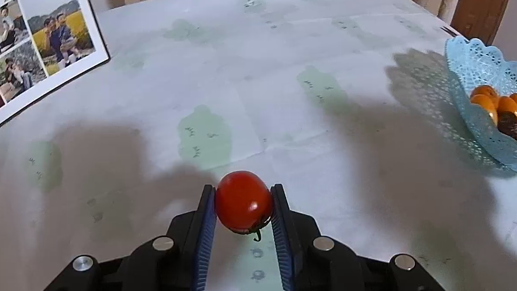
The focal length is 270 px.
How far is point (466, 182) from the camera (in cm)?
17.2
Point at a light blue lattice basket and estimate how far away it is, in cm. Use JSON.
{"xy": [463, 57], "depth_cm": 24.9}
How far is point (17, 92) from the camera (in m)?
0.231
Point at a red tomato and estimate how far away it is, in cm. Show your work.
Pixel: (244, 199)
Edge pixels: (218, 184), (266, 219)
Span in pixels = √((266 - 218)² + (219 - 184)²) = 59 px
Physical span ≈ 2.5 cm
Distance from the camera = focal length · physical span / span in pixels = 270 · 2.5 / 59 = 11.4 cm
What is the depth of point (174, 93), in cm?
25.2
